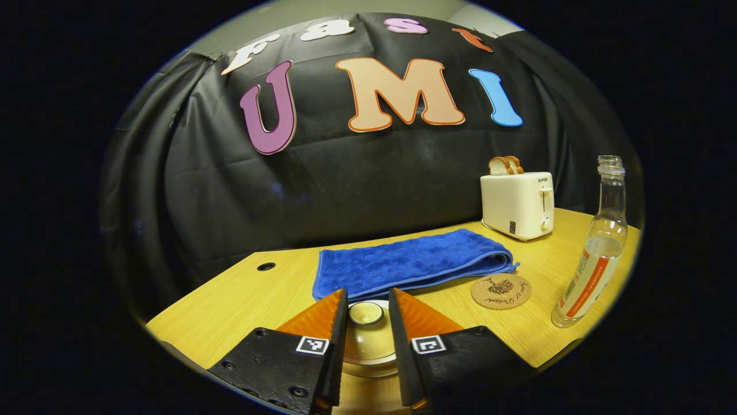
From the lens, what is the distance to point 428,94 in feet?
1.35

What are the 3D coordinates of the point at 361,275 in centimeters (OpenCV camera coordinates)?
(-1.0, 11.5, 27.6)

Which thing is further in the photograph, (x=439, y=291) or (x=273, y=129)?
(x=273, y=129)

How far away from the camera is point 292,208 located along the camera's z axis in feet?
1.65

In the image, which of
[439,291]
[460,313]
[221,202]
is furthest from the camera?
[221,202]

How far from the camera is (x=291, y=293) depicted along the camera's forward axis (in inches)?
10.64

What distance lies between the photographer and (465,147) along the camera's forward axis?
17.71 inches

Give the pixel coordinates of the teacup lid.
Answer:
[368,340]

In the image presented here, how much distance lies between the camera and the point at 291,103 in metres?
0.35

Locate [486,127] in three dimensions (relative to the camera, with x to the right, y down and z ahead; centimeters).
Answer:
(37.1, -29.6, 43.3)

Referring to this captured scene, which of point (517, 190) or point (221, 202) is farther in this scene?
point (221, 202)

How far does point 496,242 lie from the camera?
0.24 metres

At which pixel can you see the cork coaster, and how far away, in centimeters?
(501,291), 17.5 centimeters

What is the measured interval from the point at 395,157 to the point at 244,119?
20.27 inches

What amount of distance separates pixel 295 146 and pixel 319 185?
147mm

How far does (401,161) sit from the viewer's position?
46.4 centimetres

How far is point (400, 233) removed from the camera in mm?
527

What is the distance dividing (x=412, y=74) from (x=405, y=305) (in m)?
0.62

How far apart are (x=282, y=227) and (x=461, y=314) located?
51.8cm
